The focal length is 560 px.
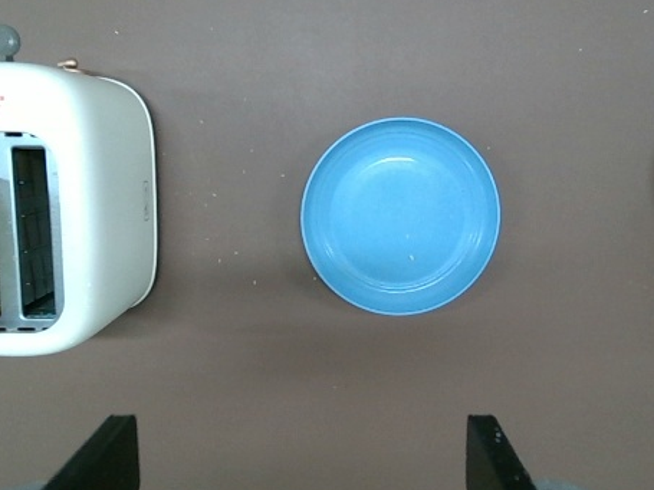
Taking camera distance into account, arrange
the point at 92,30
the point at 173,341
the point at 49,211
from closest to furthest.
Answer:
the point at 49,211, the point at 92,30, the point at 173,341

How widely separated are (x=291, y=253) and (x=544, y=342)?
288 mm

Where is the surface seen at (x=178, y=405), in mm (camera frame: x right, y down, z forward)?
(-159, 173, 613)

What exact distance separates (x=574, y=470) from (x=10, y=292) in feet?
1.95

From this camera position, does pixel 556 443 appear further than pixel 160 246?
Yes

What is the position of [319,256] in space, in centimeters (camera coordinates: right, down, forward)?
(-0.7, 1.1, 56.5)

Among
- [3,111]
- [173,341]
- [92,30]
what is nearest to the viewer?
[3,111]

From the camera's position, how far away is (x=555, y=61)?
0.55 m

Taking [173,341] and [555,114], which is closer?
[555,114]

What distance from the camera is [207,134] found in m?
0.56

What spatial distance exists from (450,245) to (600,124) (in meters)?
0.20

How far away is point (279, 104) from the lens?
55.5cm

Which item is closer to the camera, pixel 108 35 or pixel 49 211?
pixel 49 211

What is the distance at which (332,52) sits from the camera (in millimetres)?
545

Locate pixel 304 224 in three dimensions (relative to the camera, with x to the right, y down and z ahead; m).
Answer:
(-0.022, -0.021, 0.552)

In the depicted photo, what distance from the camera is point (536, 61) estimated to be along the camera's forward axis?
0.55 meters

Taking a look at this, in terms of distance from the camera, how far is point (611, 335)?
598 millimetres

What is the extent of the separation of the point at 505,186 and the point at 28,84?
0.44 meters

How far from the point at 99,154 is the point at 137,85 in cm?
15.5

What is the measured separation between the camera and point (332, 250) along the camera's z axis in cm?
56.9

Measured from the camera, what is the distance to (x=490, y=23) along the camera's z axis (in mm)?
540

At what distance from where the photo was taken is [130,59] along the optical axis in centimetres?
54.7

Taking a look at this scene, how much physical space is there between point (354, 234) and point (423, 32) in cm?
21.4
